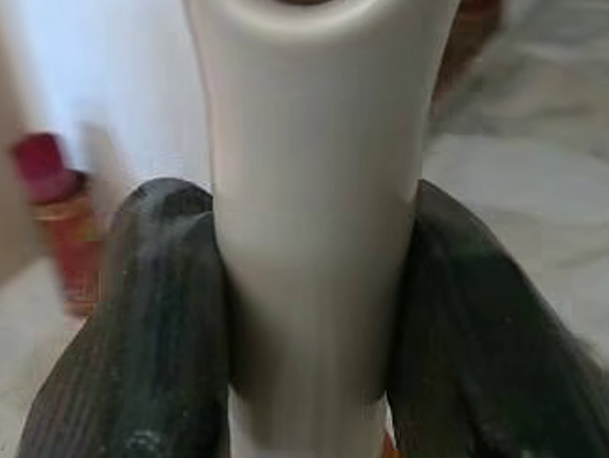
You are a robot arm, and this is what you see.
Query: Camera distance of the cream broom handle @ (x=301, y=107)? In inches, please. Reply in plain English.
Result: It's about 2.5 inches away.
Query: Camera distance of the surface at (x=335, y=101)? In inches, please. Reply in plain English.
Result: It's about 2.5 inches away.
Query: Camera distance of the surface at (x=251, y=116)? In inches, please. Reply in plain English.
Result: It's about 2.6 inches away.
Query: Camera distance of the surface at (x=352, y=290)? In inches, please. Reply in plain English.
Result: It's about 3.0 inches away.
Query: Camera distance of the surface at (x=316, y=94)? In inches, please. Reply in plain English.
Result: It's about 2.5 inches away.
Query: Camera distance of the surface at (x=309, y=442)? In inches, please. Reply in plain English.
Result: It's about 3.7 inches away.
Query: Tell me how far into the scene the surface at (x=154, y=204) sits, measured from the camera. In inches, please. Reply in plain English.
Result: The surface at (x=154, y=204) sits about 3.6 inches away.
